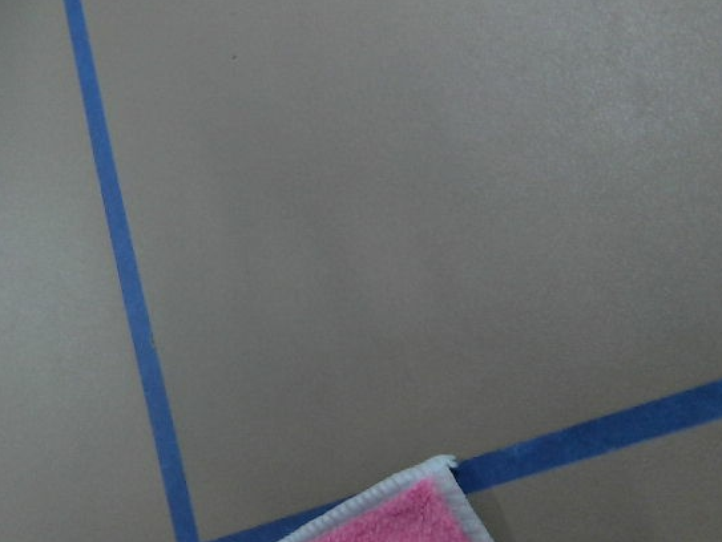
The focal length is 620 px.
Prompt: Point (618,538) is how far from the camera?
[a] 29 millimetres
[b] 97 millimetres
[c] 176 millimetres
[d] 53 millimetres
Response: [c]

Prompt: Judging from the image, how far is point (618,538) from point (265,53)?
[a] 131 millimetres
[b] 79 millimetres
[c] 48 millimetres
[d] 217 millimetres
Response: [d]

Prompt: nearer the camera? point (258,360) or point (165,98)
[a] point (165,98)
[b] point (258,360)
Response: [b]

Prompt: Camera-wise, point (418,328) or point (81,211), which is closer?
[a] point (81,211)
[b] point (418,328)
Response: [b]

